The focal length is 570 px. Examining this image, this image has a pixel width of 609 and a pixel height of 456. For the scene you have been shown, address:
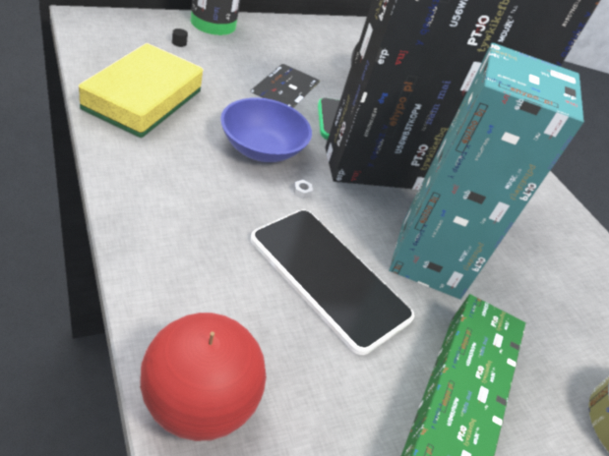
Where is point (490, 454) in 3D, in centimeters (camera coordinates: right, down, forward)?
(11.6, 14.2, 36.1)

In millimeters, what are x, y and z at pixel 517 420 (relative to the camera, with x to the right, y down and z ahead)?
(158, 142, 427)

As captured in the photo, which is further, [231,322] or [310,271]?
[310,271]

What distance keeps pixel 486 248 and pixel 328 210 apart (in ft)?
0.499

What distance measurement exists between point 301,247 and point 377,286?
0.072 meters

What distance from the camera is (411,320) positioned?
464 millimetres

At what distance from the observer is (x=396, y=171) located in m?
0.573

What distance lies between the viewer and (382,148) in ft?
1.803

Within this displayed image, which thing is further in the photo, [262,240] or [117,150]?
[117,150]

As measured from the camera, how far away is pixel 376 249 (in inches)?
20.47

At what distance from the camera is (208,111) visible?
0.609 m

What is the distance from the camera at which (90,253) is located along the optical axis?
106.8cm

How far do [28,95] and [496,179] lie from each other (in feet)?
5.708

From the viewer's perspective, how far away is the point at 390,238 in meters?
0.534

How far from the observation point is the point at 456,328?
43.3 centimetres

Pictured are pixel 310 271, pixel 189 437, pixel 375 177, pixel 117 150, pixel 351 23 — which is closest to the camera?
pixel 189 437

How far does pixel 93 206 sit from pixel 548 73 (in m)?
0.367

